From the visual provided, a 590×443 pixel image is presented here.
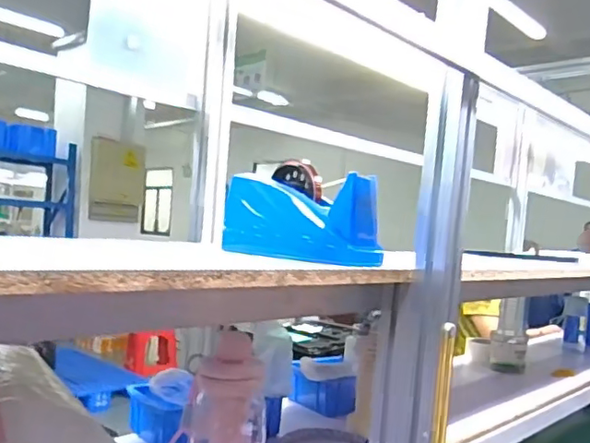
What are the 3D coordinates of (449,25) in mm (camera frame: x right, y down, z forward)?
(171, -216, 647)

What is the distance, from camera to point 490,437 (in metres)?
0.902

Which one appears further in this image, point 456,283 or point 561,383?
point 561,383

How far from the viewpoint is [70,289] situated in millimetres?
362

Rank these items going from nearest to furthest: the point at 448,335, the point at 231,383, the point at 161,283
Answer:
the point at 161,283, the point at 231,383, the point at 448,335

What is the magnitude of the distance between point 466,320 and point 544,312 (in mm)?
328

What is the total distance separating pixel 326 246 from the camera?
622 mm

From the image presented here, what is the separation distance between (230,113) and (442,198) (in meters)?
0.421

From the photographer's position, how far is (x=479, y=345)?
4.532ft

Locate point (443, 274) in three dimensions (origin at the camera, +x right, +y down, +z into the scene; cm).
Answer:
(16.2, 5.8, 61.9)

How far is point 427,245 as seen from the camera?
62.8 cm

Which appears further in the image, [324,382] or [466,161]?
[324,382]

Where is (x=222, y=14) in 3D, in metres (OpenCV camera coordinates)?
(-0.113, -0.321, 0.902)

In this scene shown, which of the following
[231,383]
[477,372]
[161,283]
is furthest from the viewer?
[477,372]

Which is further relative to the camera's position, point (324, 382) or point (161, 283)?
point (324, 382)

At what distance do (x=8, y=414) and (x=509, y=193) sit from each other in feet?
5.136

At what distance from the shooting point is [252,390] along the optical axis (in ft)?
1.815

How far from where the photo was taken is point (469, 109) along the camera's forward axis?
0.623 m

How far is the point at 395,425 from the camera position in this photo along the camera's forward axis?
2.114 ft

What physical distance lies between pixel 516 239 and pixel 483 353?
0.488 meters

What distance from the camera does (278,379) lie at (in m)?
0.786

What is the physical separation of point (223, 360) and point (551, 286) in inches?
32.88
